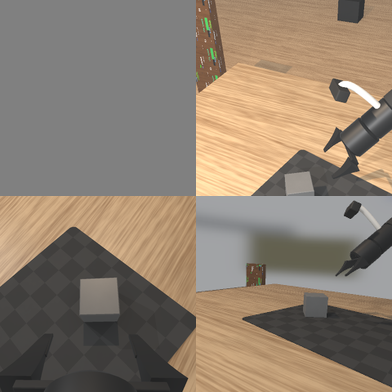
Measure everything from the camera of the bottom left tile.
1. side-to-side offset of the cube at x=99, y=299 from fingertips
Should be 0.5 in right.
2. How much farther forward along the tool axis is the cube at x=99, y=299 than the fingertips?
Roughly 3.2 in.
